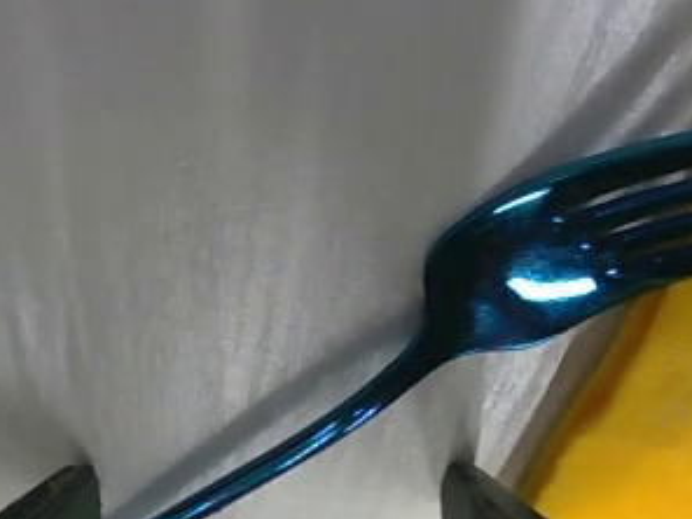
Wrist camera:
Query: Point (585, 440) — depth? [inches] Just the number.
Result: 5.2
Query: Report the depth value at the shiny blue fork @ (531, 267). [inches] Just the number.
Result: 4.4
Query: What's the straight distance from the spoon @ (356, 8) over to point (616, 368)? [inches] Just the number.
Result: Not in this picture
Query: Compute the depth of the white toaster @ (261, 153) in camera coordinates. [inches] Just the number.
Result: No white toaster in view
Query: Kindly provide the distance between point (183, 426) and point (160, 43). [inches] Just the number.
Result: 2.4
